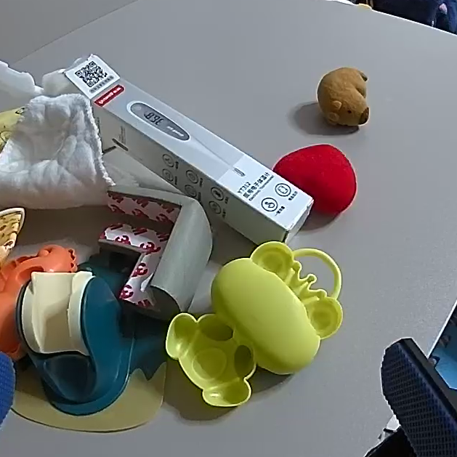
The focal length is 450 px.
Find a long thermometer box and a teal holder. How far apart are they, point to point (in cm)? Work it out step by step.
Long thermometer box: at (195, 163), depth ≈ 23.4 cm
Teal holder: at (78, 352), depth ≈ 17.7 cm
Gap across the image ≈ 9.8 cm
Depth gap = 23.4 - 17.7 = 5.7 cm
Straight-line distance = √(gap across the image² + depth gap²) = √(9.8² + 5.7²) = 11.3 cm
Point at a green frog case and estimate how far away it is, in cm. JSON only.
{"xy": [259, 314], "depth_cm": 17.6}
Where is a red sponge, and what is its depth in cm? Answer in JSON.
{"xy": [318, 176], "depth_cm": 24.0}
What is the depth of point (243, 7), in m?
0.48
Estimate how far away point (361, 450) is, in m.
0.16
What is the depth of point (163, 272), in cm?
19.5
